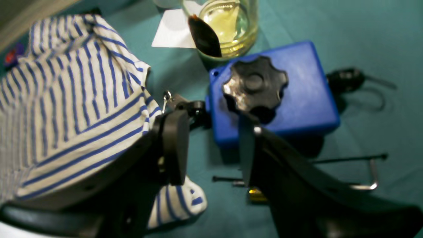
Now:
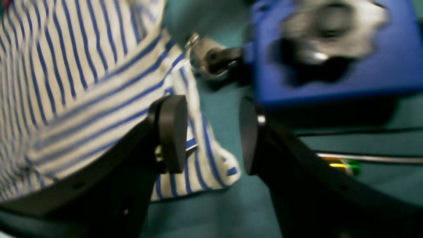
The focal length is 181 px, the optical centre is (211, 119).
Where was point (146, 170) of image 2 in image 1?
on the gripper
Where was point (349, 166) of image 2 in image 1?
hidden
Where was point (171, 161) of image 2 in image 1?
on the gripper
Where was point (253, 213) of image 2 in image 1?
out of view
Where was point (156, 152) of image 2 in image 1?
on the gripper
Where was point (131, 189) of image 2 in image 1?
on the gripper
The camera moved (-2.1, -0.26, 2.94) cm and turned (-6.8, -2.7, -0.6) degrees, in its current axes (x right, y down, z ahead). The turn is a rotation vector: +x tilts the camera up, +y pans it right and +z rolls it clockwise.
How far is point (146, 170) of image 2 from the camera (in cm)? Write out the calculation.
Match in image 1: it moves with the camera, so can't triangulate
Depth by eye ~ 8.1 cm
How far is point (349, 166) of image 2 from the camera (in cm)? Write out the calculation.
Match in image 1: hidden, so can't triangulate
Depth by eye ~ 15.1 cm
